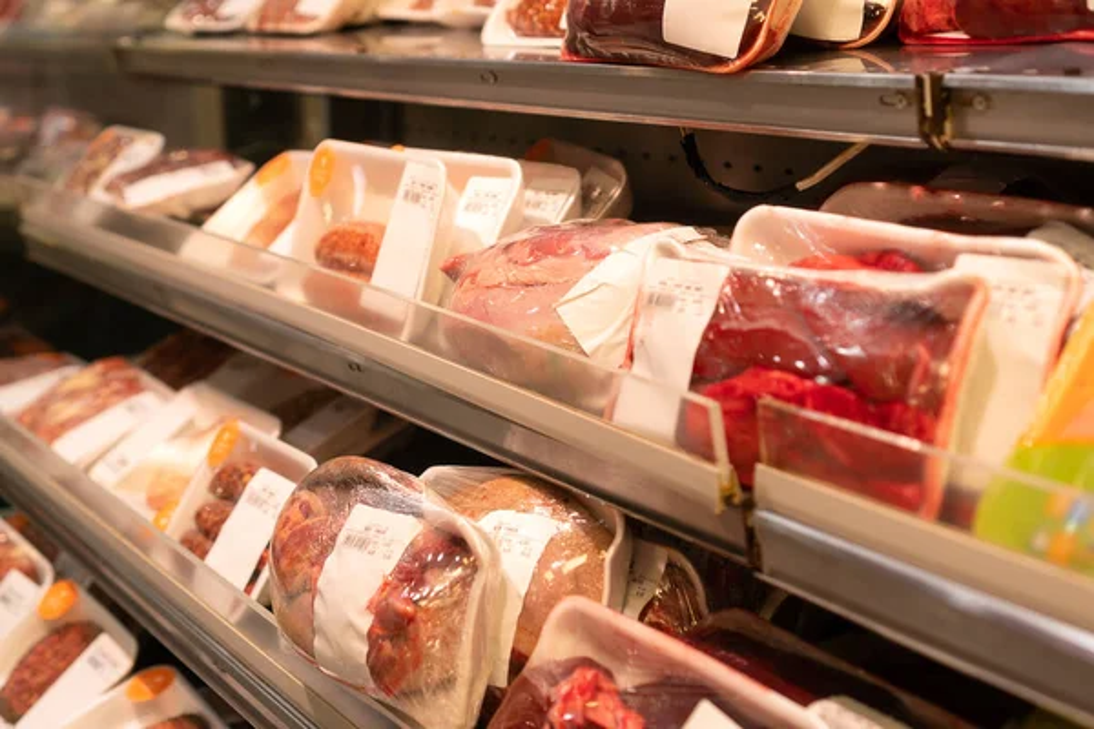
Q: Please work out how wide the price tag on package seen at <411, 230> is.
A: 38 millimeters B: 80 millimeters C: 167 millimeters D: 351 millimeters
A: A
Q: Of the price tag on package seen at <411, 230> and the barcode sticker seen at <668, 341>, which has the smaller depth?
A: the price tag on package B: the barcode sticker
A: B
Q: What's the depth to the vacuum-sealed meat pack seen at <803, 352>?
A: 5331 millimeters B: 893 millimeters C: 2939 millimeters D: 1620 millimeters
A: B
Q: how long is the price tag on package seen at <411, 230> actually, not in the image
A: 190 millimeters B: 126 millimeters
A: B
Q: For the log: distance between the price tag on package seen at <411, 230> and the white price label seen at <356, 587>?
A: 325 millimeters B: 564 millimeters C: 980 millimeters
A: A
